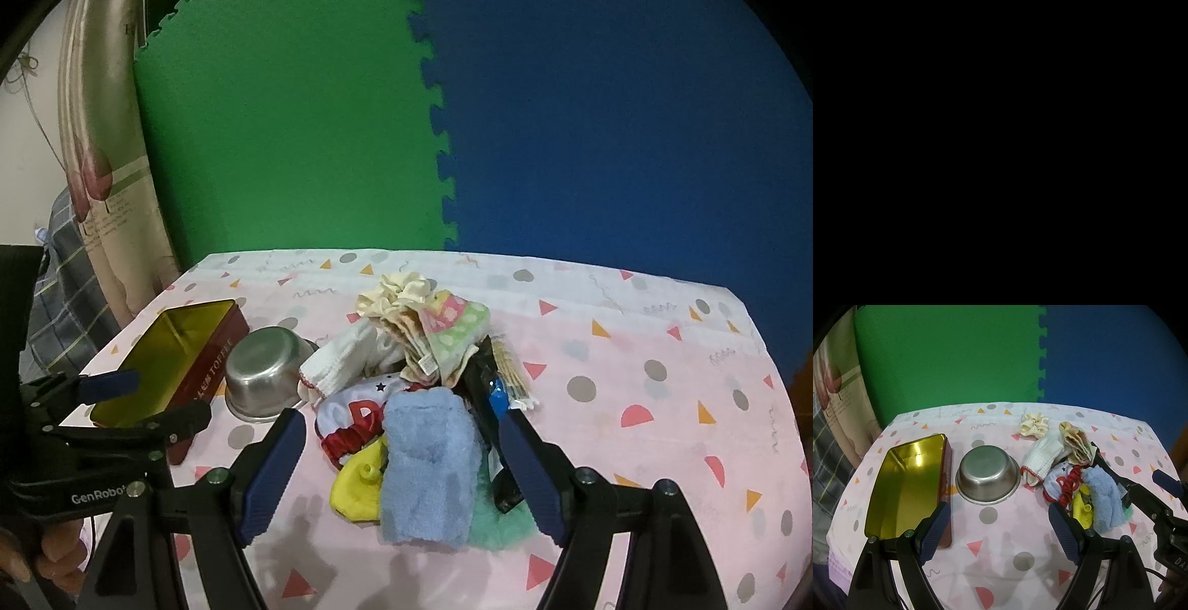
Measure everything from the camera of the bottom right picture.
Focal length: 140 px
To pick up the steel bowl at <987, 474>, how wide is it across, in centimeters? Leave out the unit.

11.3

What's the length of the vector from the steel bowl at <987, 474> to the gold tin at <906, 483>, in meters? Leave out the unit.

0.200

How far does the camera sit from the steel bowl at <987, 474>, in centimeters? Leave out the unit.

23.7

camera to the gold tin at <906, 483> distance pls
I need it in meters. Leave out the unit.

0.281

